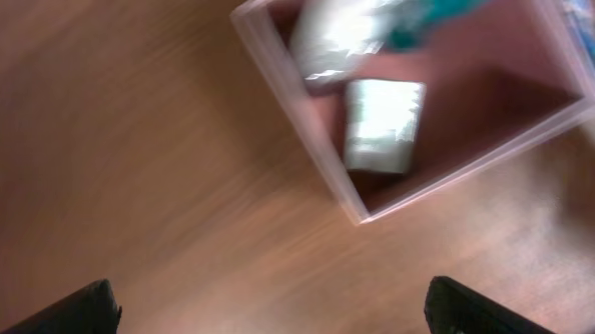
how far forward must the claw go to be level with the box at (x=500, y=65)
The box at (x=500, y=65): 26.9 centimeters.
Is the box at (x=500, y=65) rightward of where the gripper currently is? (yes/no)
yes
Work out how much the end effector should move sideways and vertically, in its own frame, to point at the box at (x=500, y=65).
You'd move 22.4 centimeters to the right and 3.4 centimeters up.
